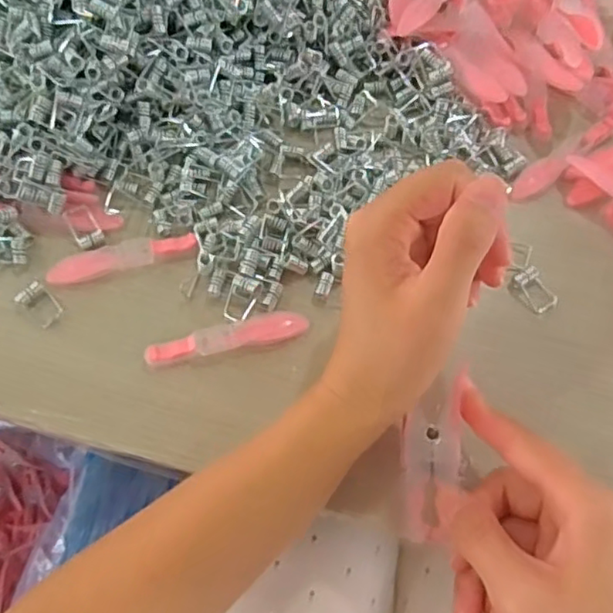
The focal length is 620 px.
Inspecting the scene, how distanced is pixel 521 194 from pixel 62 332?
0.832 feet

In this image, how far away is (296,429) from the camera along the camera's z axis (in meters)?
0.247

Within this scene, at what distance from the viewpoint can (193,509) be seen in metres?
0.243

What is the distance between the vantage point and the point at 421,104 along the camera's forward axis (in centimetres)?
35.7

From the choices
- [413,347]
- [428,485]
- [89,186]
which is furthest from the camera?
[89,186]

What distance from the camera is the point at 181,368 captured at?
0.307m

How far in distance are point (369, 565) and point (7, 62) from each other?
325 mm

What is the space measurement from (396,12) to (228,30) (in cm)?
9.7

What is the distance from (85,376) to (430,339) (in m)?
0.174

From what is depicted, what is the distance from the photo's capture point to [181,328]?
0.317m

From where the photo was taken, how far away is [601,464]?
285mm

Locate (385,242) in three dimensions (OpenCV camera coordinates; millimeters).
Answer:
(30, -24, 234)

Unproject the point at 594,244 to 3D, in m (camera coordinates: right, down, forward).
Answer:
(0.153, -0.033, 0.330)

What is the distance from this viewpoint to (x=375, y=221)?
0.235m

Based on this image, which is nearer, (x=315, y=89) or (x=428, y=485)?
(x=428, y=485)

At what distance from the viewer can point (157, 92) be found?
1.118 feet

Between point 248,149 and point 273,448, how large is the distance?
6.68 inches

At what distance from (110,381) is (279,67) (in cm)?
20.0

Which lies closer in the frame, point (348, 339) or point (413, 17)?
point (348, 339)

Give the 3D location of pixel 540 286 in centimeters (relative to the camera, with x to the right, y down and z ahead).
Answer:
(11.9, -1.0, 31.7)

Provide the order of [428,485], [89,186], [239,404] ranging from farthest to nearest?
[89,186] > [239,404] > [428,485]

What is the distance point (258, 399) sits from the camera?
0.996ft

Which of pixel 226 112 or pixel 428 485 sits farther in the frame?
pixel 226 112
